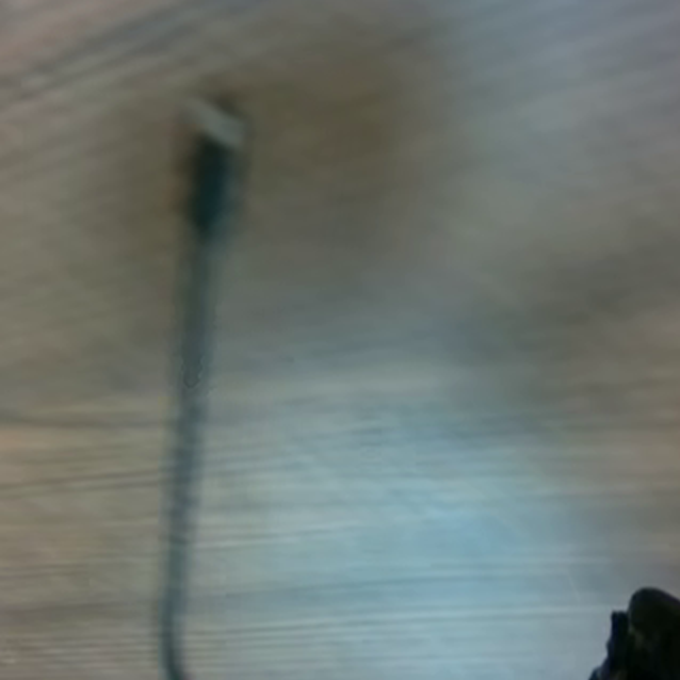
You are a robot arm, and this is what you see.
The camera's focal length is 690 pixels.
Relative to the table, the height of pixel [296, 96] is 0.0 cm.
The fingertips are 9.7 cm off the table.
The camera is 16.7 cm above the table.
